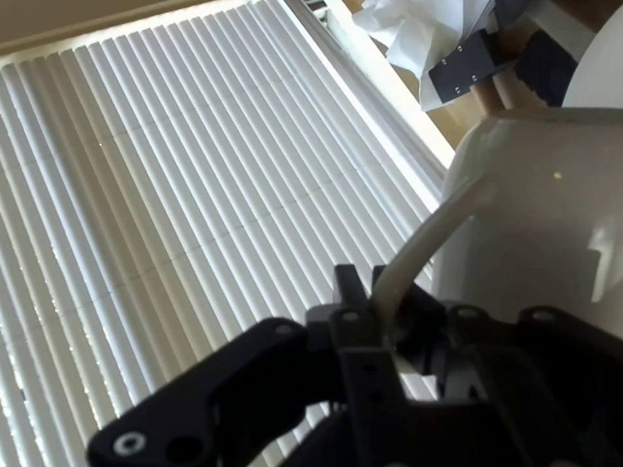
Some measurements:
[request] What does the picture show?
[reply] A black robotic gripper holds a white mug by its handle, with closed white blinds beside it.
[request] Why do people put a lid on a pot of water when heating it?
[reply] A lid traps heat, so the water boils faster.
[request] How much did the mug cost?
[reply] Can't tell from the photo
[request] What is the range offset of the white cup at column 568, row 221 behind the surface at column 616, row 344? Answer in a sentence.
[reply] Behind the surface at column 616, row 344, at a greater camera distance, sits the white cup at column 568, row 221, by 1.0 inches.
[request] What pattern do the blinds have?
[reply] Parallel slats, like stripes
